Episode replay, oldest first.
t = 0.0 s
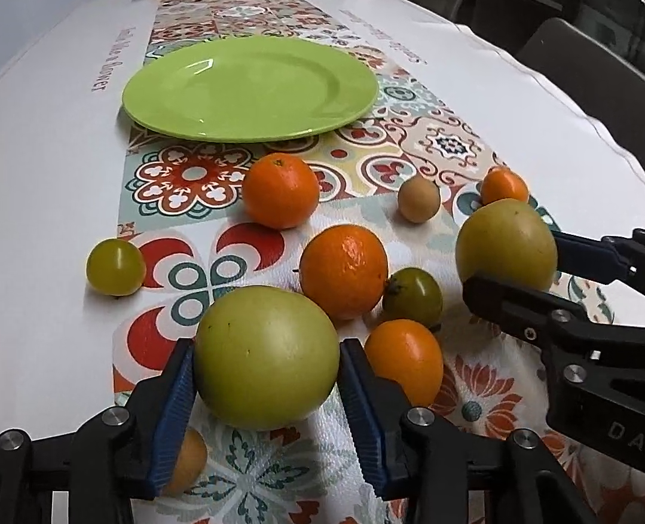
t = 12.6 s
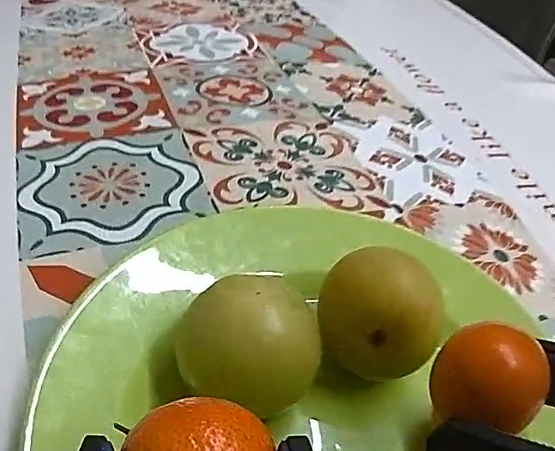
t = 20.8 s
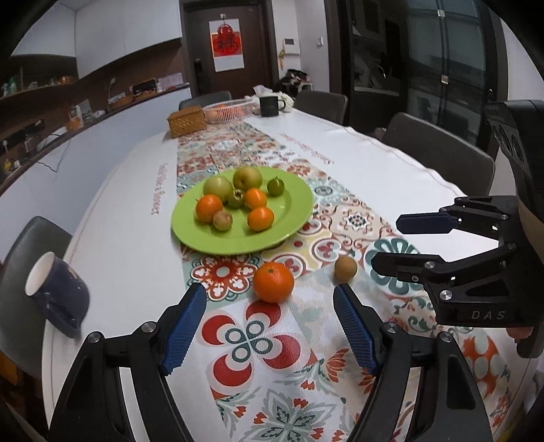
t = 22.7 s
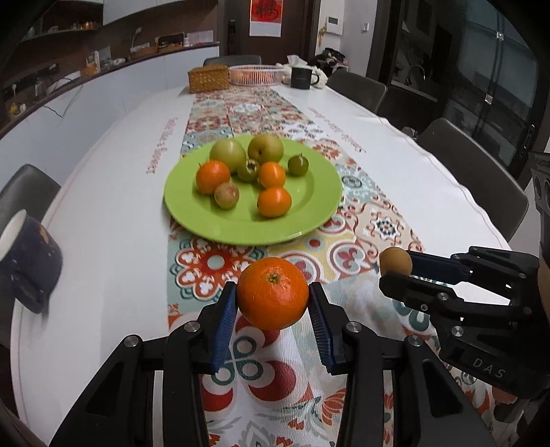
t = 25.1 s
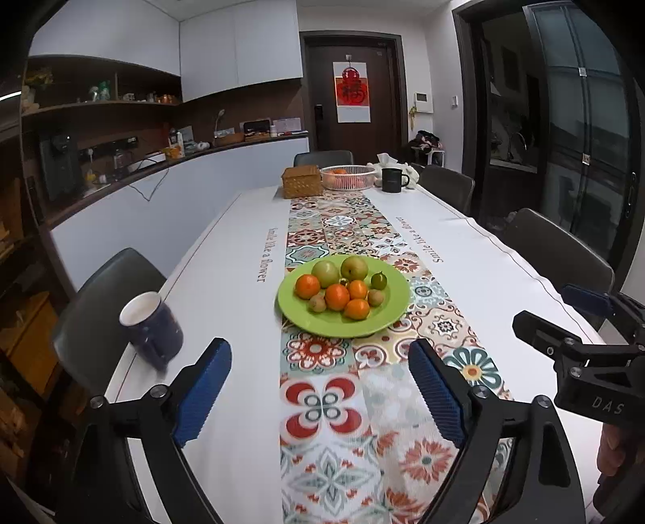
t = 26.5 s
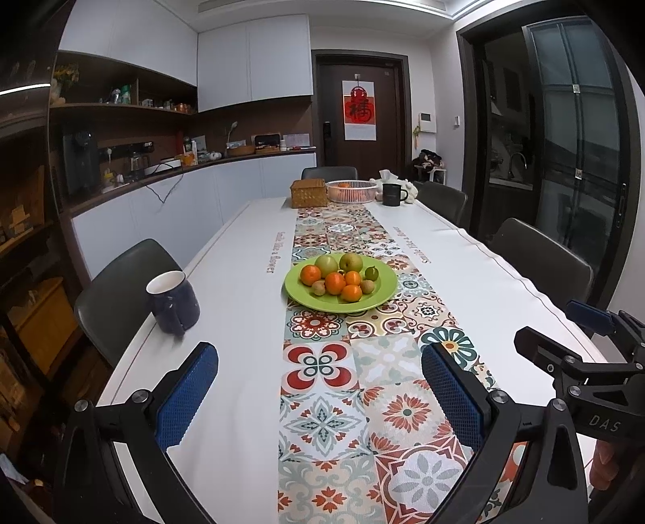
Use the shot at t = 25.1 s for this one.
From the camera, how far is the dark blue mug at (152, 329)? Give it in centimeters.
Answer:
27.8cm.
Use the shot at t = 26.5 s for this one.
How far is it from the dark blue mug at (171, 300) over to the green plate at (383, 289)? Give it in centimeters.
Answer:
36.9cm.
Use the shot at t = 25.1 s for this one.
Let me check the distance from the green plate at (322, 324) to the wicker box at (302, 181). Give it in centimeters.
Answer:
72.8cm.
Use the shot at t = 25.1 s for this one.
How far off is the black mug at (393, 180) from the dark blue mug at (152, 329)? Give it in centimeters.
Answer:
94.6cm.
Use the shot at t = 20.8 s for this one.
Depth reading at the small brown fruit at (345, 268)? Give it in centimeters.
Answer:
20.2cm.
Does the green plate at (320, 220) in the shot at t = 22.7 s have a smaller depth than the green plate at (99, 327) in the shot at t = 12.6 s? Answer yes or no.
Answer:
No.
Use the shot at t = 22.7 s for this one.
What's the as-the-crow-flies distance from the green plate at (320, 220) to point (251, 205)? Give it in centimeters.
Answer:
7.9cm.
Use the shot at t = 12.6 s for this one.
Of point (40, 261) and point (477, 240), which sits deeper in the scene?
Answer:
Point (477, 240).
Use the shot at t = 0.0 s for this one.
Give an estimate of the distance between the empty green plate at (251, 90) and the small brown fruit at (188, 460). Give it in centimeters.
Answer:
28.5cm.
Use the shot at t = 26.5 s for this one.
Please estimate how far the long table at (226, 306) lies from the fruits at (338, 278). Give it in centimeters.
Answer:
21.8cm.
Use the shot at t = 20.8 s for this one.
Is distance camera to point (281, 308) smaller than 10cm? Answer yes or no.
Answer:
No.
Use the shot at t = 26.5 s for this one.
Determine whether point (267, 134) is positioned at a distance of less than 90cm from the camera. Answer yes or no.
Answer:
No.
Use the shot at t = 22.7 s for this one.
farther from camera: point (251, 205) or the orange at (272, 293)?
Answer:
Point (251, 205).
